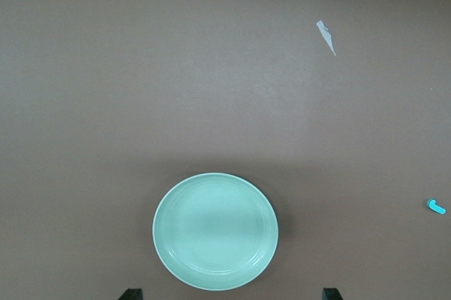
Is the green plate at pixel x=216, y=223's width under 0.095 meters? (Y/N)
N.
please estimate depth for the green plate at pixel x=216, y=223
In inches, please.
19.6 inches.
